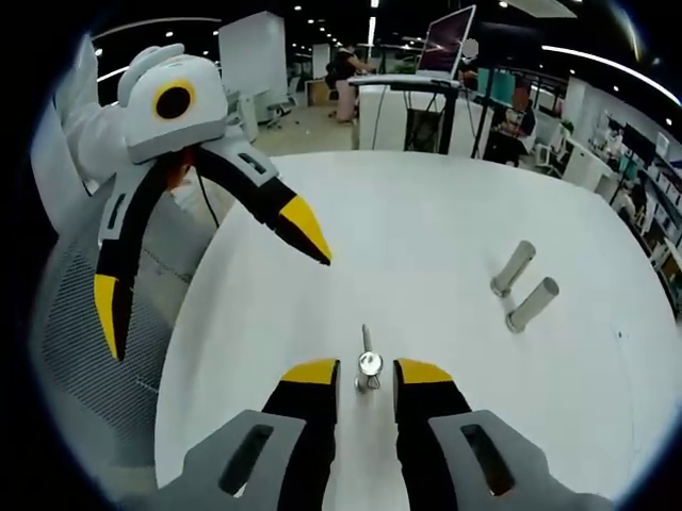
front-most of the spot at pixel (451, 95), the spot at pixel (276, 344): spot at pixel (276, 344)
closer to viewer the spot at pixel (447, 240) vs the spot at pixel (436, 89): spot at pixel (447, 240)
the spot at pixel (510, 183) range from camera (cm): 38.6
